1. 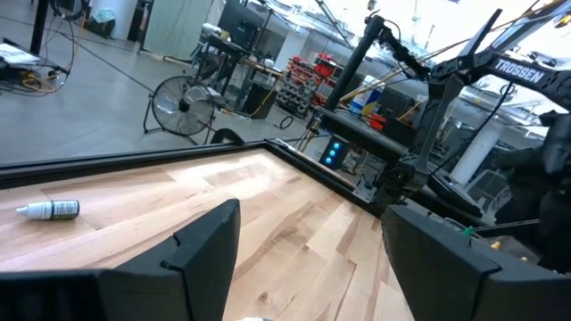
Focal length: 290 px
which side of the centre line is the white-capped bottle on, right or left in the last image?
Left
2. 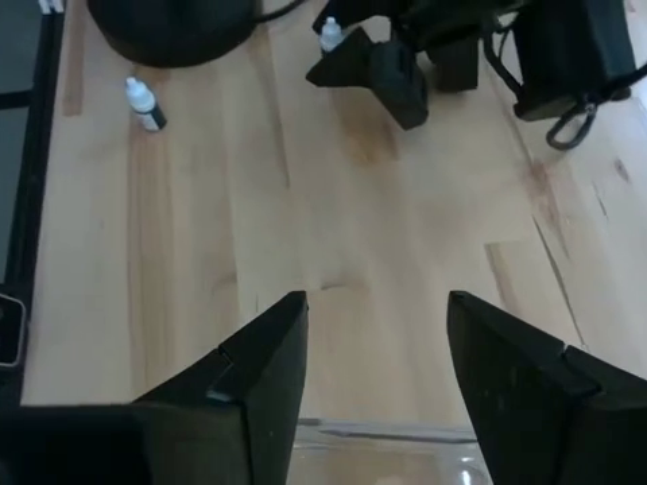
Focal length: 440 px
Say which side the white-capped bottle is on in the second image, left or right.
Left
